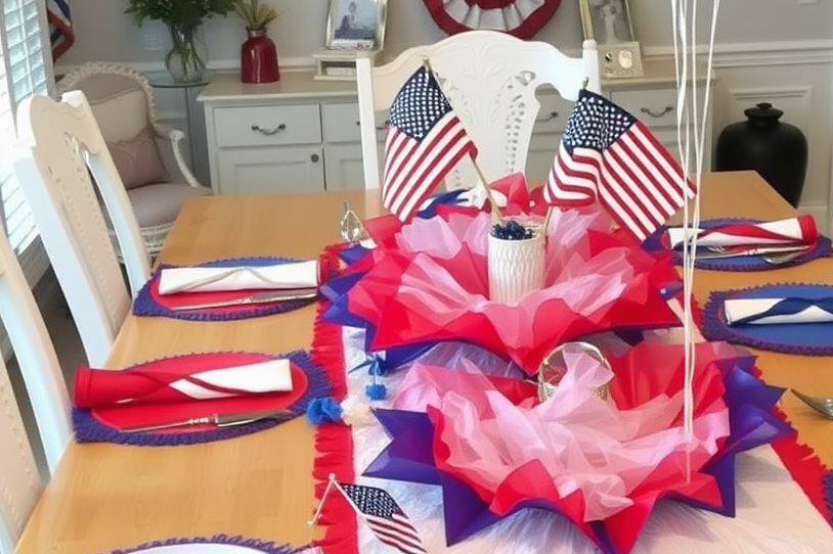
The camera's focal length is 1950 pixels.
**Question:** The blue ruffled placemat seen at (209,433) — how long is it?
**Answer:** About 0.31 m, I think.

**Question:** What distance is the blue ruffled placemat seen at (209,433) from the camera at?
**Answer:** The blue ruffled placemat seen at (209,433) sits about 2.34 m away.

